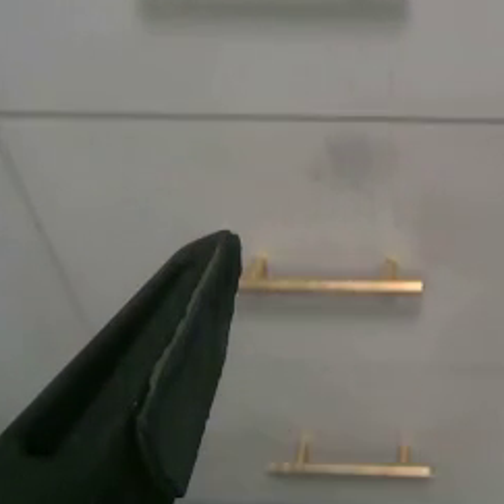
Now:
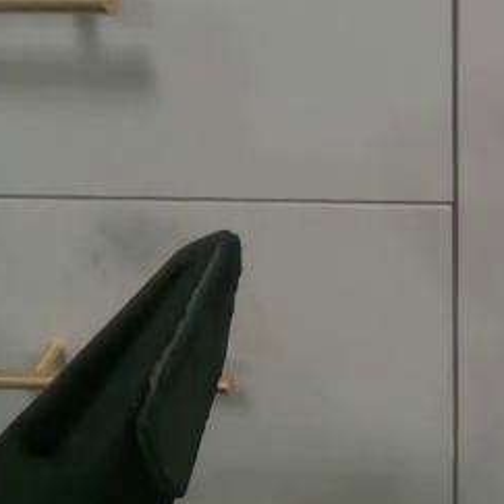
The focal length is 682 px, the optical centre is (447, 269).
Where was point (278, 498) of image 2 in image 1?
[417, 413]
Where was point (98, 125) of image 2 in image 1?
[348, 53]
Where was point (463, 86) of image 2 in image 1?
out of view
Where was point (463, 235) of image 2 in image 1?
out of view
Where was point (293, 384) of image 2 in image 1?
[456, 296]
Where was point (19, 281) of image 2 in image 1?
[245, 197]
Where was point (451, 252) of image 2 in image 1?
out of view
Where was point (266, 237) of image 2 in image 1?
[464, 154]
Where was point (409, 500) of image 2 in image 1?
out of view
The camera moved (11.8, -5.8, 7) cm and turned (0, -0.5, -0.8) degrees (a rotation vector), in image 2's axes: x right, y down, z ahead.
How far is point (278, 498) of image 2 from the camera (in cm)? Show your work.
Same point in image 1: (417, 413)
Lens distortion: small
Without the rotation = (417, 413) rotated by (0, 0.5, 0.8) degrees = (421, 413)
Shift in x = 421 − 278 = 143 px
Pixels from centre = 421 − 447 = -26 px
Depth = (focal length × move right − pixels from centre × move ahead) ÷ shift = (682 × 11.8 − (-26) × 7) ÷ 143 = (8047.6 − (-182)) ÷ 143 = 8229.6 ÷ 143 = 57.5 cm
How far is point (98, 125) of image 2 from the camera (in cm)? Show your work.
Same point in image 1: (348, 53)
Lens distortion: small
Without the rotation = (348, 53) rotated by (0, 0.5, 0.8) degrees = (357, 52)
Shift in x = 357 − 98 = 259 px
Pixels from centre = 357 − 447 = -90 px
Depth = (focal length × move right − pixels from centre × move ahead) ÷ shift = (682 × 11.8 − (-90) × 7) ÷ 259 = (8047.6 − (-630)) ÷ 259 = 8677.6 ÷ 259 = 33.5 cm
